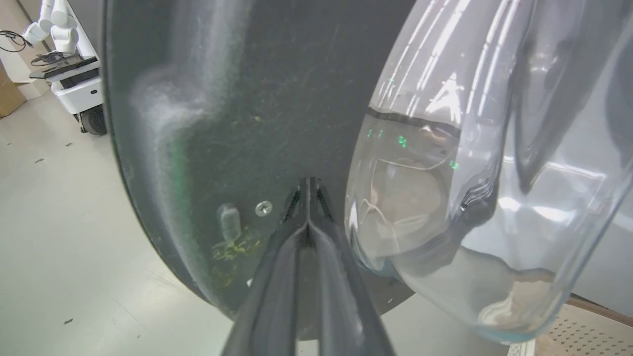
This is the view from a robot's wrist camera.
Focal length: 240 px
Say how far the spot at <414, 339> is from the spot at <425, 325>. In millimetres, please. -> 40 mm or so.
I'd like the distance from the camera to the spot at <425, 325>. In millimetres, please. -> That's 508 mm.
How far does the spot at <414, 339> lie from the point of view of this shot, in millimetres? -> The camera is 490 mm from the spot at <414, 339>.
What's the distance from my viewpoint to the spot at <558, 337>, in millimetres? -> It's roughly 384 mm from the lens.
